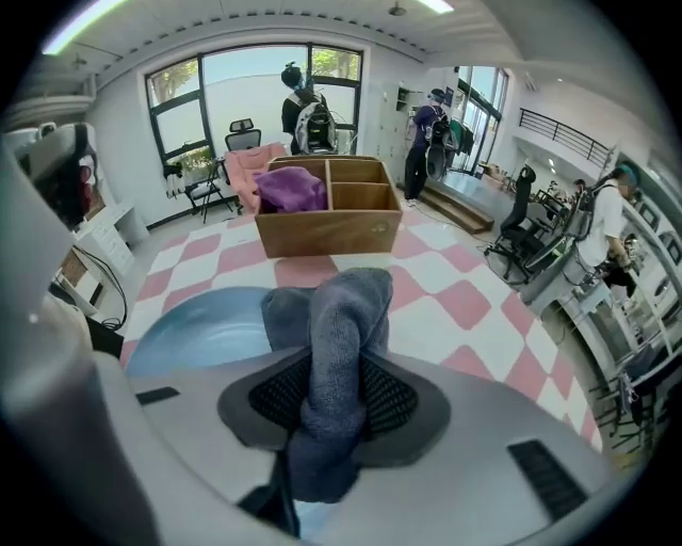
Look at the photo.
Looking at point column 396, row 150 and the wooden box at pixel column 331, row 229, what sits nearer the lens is the wooden box at pixel column 331, row 229.
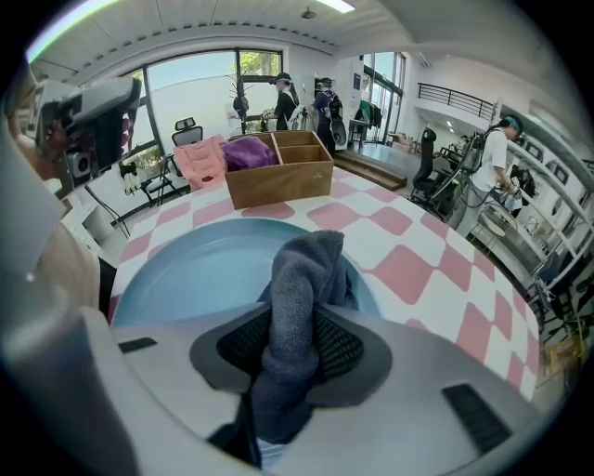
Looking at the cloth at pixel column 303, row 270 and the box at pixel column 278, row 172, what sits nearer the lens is the cloth.
